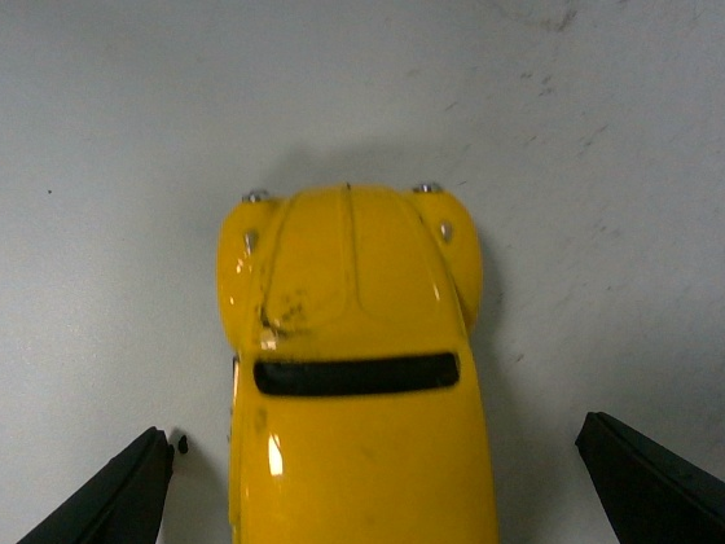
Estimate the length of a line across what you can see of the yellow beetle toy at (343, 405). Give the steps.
Actual span ≈ 3.9 cm
Edge pixels: (230, 410), (480, 399)
Span in the image = sqrt((480 - 230)^2 + (410 - 399)^2) = 250 px
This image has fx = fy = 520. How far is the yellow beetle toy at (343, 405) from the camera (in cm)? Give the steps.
Depth = focal length * actual span / span in the image = 520 * 3.9 / 250 = 8.1 cm
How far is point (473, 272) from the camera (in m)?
0.090
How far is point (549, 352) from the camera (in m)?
0.108
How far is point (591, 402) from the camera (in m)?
0.107
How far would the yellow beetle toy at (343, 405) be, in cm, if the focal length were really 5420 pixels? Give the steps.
Depth = focal length * actual span / span in the image = 5420 * 3.9 / 250 = 84.6 cm
